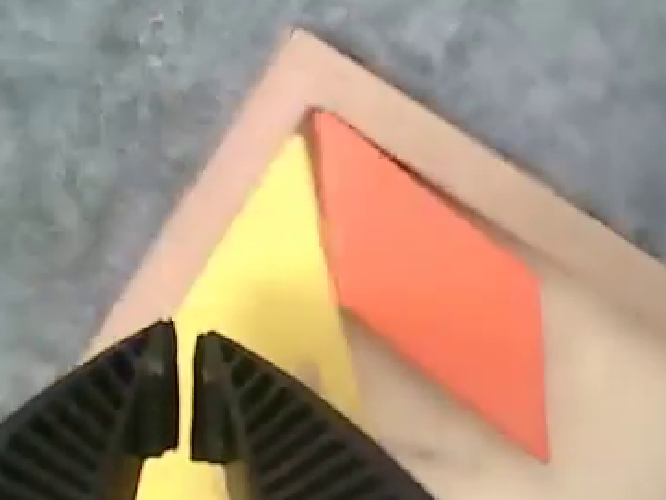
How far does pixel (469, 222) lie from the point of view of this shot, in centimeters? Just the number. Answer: 16.5
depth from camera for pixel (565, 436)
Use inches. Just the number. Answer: 6.9
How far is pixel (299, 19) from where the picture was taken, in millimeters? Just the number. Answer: 163
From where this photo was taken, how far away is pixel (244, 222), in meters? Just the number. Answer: 0.154
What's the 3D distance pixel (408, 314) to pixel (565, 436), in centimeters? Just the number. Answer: 4.4
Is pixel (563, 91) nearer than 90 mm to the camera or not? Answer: Nope
